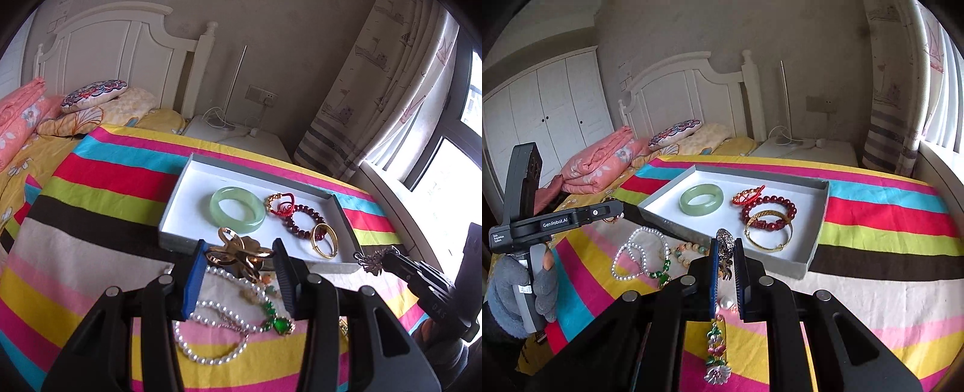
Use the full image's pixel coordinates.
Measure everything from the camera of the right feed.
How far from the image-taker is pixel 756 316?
0.064 metres

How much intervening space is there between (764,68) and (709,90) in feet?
1.303

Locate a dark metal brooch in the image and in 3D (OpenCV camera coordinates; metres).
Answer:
(726,242), at (0.002, 0.029, 0.125)

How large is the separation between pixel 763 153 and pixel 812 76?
1.719ft

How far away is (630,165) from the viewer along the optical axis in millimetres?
1185

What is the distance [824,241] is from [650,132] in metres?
1.754

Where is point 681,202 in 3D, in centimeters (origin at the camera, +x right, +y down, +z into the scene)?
(-7.3, 0.6, 31.4)

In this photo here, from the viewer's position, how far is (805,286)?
0.552 feet

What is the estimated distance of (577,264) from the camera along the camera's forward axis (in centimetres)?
24.9

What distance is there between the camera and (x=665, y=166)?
54.5 centimetres

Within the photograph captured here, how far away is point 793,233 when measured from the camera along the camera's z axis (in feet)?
0.765

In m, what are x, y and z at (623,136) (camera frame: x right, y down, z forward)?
(-0.726, -0.462, 1.156)

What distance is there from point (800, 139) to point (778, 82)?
1.164ft

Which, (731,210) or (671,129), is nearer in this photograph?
(731,210)

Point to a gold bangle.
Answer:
(769, 234)

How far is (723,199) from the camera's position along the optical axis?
0.315 m

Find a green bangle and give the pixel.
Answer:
(701, 200)

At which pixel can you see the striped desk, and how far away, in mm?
(874,217), 216 mm

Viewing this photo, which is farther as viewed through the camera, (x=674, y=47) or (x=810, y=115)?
(x=674, y=47)

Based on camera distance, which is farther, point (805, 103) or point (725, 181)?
point (805, 103)

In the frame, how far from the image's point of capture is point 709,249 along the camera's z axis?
234 mm

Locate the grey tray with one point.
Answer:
[803, 236]
